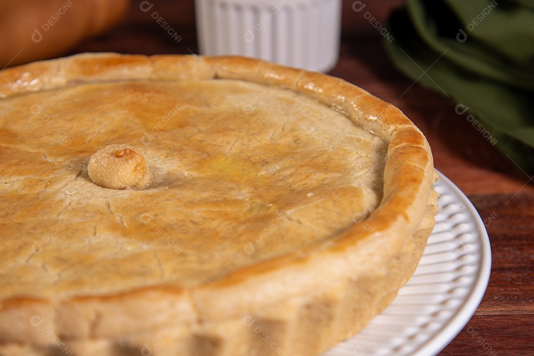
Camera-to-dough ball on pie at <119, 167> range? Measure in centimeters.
Around 37.1 centimeters.
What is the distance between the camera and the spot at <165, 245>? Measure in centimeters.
Around 34.6 centimeters.
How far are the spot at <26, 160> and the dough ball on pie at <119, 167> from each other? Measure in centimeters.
Around 5.0 centimeters.
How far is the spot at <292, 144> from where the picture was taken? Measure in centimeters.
Around 40.8 centimeters.
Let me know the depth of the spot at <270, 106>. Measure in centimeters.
Around 43.4 centimeters.
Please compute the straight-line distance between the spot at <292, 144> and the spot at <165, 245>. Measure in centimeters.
Around 8.3 centimeters.
